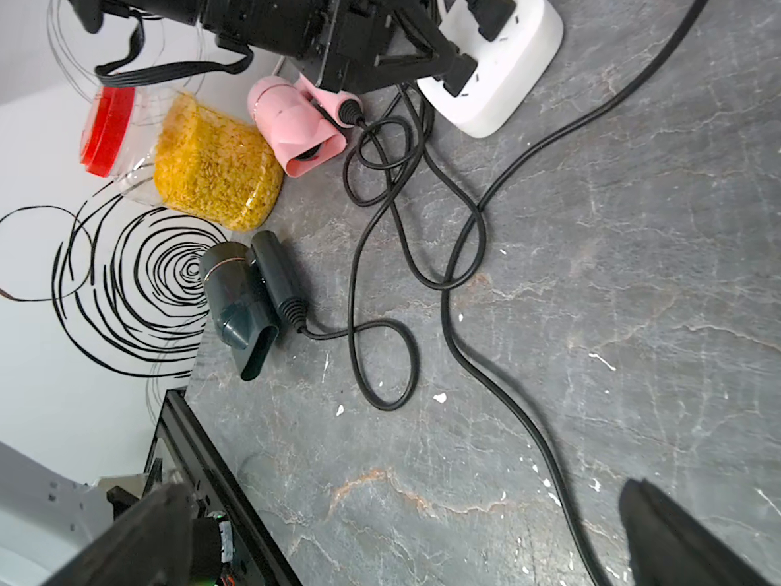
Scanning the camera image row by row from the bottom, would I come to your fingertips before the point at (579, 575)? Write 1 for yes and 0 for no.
0.

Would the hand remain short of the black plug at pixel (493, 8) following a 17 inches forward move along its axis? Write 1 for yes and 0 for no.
0

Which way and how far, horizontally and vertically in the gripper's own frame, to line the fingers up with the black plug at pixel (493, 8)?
The gripper should go 5.6 centimetres to the right and 9.2 centimetres up.

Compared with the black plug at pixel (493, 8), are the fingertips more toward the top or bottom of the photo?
The fingertips are closer to the bottom edge than the black plug at pixel (493, 8).

